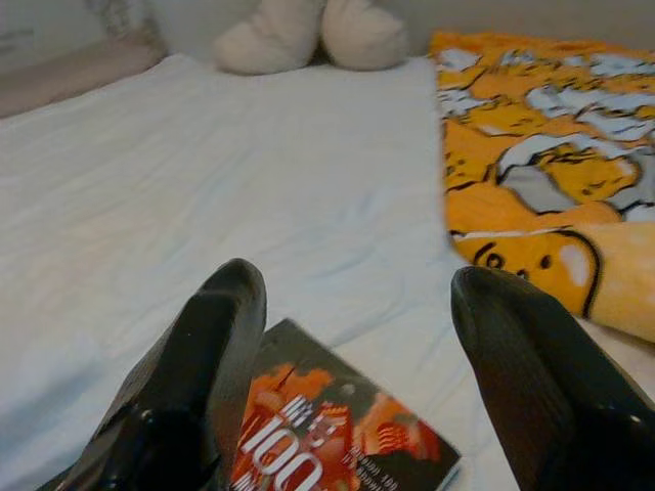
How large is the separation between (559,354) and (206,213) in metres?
0.430

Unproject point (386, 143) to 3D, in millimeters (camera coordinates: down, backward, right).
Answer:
(-141, -595, 84)

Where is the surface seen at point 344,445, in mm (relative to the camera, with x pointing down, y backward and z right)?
(107, -223, 9)

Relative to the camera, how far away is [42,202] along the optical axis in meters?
0.492

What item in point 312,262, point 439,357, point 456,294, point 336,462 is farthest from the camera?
point 312,262

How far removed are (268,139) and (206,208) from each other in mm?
208

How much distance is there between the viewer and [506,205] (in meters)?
0.413

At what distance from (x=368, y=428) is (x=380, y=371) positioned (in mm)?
46

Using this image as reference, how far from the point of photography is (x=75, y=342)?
0.996ft

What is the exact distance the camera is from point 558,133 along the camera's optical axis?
1.825 feet

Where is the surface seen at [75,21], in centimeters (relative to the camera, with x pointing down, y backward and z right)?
(-50.6, -96.0, -57.3)

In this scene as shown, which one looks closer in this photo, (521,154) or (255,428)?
(255,428)

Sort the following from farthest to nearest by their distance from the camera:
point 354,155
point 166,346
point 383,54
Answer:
point 383,54, point 354,155, point 166,346

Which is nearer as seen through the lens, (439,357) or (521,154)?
(439,357)

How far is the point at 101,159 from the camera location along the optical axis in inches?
23.34

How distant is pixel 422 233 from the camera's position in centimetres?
40.4

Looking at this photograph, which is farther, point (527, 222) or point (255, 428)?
point (527, 222)

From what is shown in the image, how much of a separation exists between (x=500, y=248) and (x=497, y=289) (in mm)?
294

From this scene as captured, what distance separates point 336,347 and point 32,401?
192 mm

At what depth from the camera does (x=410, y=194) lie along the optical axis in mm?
470

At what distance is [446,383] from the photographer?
0.864 ft

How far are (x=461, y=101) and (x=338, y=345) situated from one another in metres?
0.574

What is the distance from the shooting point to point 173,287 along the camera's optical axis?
35.2 cm
